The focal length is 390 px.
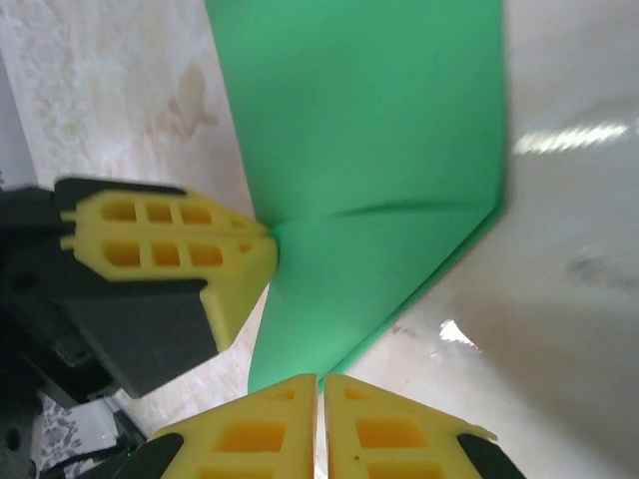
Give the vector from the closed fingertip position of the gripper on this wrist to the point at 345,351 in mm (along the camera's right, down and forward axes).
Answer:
(8, 0, 34)

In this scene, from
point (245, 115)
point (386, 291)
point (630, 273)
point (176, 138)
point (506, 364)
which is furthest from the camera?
point (176, 138)

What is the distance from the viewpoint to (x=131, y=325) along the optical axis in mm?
97

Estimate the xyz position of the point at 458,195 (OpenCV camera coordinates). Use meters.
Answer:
(0.031, -0.011, 0.087)

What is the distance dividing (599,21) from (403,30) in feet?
0.125

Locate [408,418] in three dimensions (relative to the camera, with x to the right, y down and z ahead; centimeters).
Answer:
(1.6, 3.1, 6.9)

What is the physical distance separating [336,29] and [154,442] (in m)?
0.100

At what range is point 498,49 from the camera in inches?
2.92

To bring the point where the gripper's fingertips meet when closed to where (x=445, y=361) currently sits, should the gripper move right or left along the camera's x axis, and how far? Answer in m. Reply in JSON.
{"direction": "right", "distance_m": 0.031}

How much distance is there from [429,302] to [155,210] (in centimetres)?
8.7

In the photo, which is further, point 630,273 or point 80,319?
point 80,319

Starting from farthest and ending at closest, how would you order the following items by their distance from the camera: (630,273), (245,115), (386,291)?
(245,115) → (386,291) → (630,273)

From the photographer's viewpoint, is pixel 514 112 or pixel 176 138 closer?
pixel 514 112

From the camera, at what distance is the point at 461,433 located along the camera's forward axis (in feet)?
0.206

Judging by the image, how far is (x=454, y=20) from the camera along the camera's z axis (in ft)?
0.259

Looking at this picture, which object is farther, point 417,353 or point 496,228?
point 417,353

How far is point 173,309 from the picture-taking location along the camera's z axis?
10.2cm

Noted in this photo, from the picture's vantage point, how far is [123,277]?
0.324 feet

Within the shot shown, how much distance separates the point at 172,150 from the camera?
0.192m

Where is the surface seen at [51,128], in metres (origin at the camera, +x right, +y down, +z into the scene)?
(-0.269, -0.116, 0.389)

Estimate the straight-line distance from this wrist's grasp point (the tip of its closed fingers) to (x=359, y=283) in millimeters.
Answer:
35

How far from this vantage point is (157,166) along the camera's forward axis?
0.211 metres

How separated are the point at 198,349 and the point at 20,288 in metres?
0.045

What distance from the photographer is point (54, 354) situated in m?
0.097

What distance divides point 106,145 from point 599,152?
0.938 ft

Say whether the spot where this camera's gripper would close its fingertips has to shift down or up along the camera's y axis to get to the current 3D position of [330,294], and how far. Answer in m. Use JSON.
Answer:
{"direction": "up", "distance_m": 0.019}

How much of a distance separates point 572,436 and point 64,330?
114 mm
